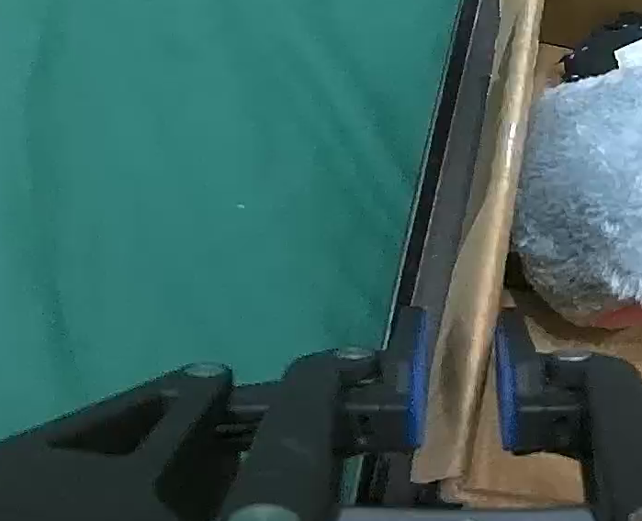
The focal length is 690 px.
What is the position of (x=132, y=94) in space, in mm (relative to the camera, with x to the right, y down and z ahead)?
(-89, -73, 302)

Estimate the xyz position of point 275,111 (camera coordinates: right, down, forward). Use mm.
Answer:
(-20, -63, 287)

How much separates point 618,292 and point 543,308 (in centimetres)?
5.3

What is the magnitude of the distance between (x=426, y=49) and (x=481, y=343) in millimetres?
192

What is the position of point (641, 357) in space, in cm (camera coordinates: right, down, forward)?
(10.5, 3.5, 21.0)

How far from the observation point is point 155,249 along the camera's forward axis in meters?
0.270

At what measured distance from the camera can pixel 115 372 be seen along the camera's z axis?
0.253m

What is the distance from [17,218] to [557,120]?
0.230 m

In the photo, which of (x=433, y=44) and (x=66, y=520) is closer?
(x=66, y=520)

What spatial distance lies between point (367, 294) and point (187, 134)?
10.7 centimetres

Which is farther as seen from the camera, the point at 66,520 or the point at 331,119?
the point at 331,119

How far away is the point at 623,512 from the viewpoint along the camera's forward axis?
0.060 meters

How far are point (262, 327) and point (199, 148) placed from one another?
8.4 cm

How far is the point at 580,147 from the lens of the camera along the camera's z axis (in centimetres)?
16.3

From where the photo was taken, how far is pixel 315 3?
307mm

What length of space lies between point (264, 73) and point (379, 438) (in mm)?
227

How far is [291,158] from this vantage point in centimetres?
27.7

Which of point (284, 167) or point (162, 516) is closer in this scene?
point (162, 516)

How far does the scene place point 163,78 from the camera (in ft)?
0.994

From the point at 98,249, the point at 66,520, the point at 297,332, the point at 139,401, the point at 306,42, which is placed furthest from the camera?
the point at 306,42

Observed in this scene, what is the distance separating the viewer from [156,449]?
7.9 cm

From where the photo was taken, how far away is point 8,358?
261 mm

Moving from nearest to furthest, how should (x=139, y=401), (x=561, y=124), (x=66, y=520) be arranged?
(x=66, y=520), (x=139, y=401), (x=561, y=124)
